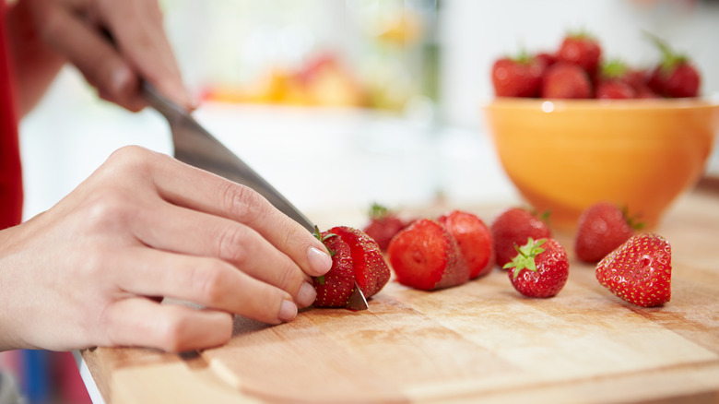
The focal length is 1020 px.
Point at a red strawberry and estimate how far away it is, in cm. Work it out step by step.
Pixel: (427, 256)
Endpoints: (392, 239), (467, 279)
Span in the image = sqrt((467 - 392)**2 + (279 - 239)**2) = 85 px
Physical span ~ 4.0 cm
Distance = focal length * physical span / span in the image = 1020 * 4.0 / 85 = 48.0 cm
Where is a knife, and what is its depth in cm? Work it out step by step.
Pixel: (223, 162)
Endpoints: (142, 89), (367, 306)
Span in the image = sqrt((367 - 142)**2 + (306 - 89)**2) = 313 px
Physical span ~ 15.4 cm
Distance = focal length * physical span / span in the image = 1020 * 15.4 / 313 = 50.2 cm
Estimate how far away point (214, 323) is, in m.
0.389
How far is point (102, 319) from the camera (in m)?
0.391
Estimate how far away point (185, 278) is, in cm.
38.7
